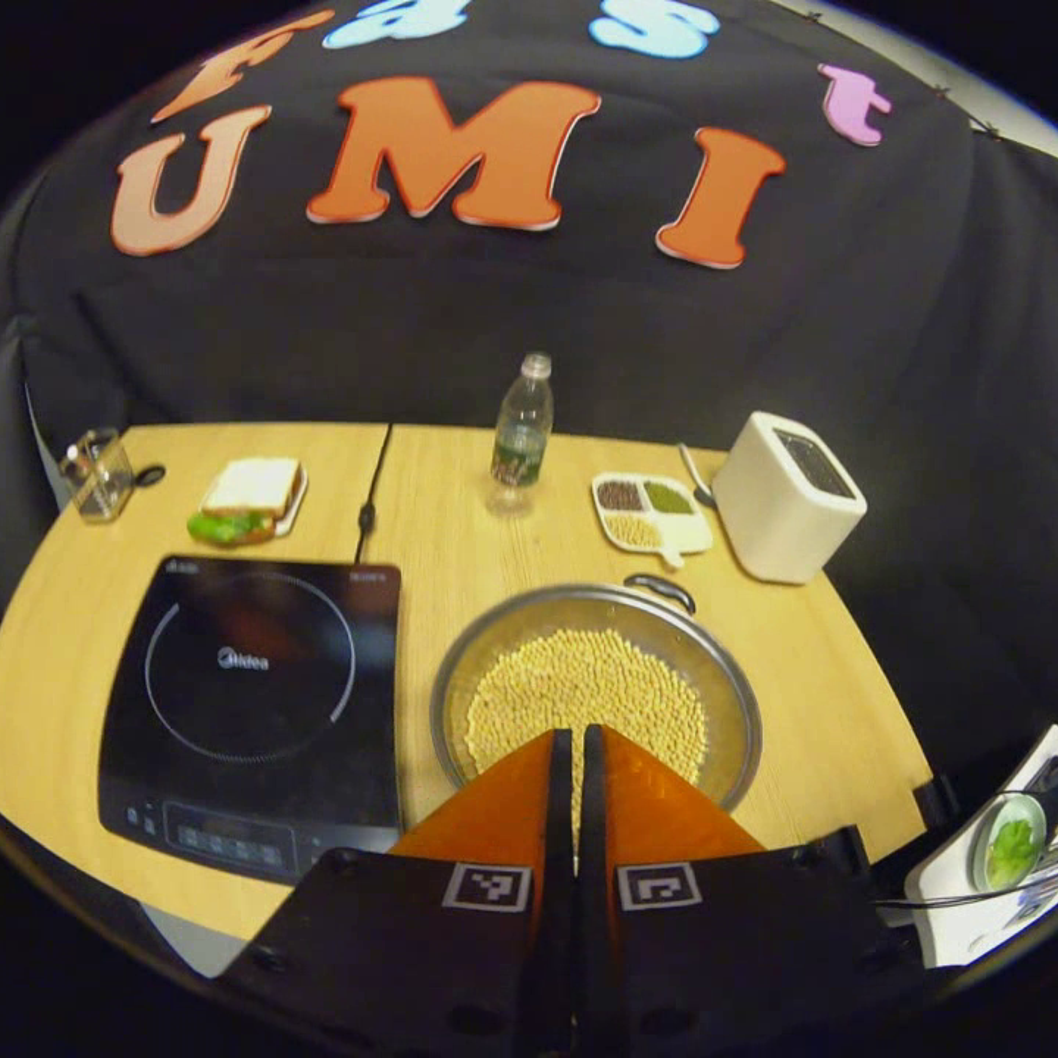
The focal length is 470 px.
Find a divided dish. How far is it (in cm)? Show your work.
Location: (647, 512)
Edge pixels: (593, 498), (712, 533)
Size in pixels = √((712 - 593)² + (533 - 498)²) = 124 px
Real size ≈ 17.2 cm
Depth = focal length · real size / size in pixels = 470 · 17.2 / 124 = 65.2 cm
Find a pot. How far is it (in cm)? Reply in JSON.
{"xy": [595, 703], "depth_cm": 38.3}
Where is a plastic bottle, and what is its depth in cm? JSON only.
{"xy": [520, 435], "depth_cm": 51.3}
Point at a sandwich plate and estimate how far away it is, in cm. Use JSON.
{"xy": [250, 497], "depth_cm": 45.2}
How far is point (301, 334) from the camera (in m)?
0.554
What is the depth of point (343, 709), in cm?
29.8
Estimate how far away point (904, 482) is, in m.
0.725
